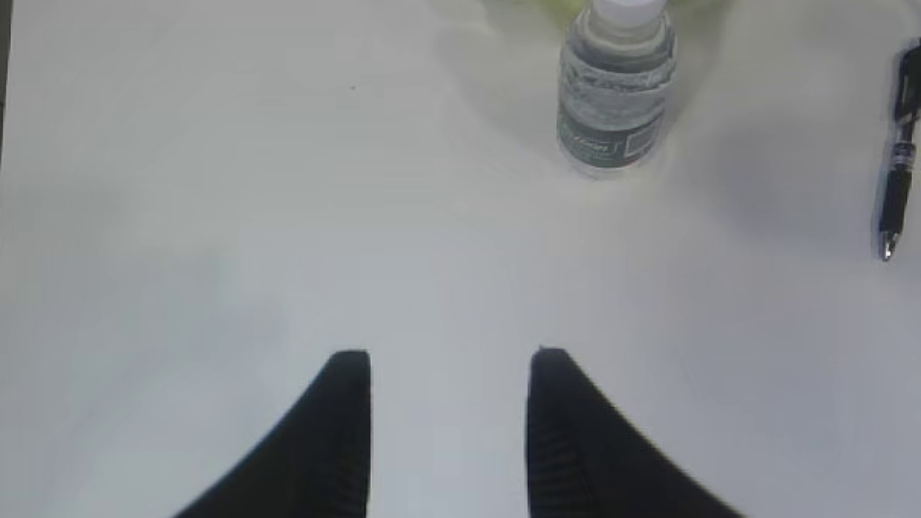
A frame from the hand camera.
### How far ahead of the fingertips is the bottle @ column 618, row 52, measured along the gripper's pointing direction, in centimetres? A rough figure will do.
24

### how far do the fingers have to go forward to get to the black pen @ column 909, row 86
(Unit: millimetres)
348

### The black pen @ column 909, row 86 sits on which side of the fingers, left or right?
right

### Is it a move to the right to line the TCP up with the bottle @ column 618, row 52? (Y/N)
Y

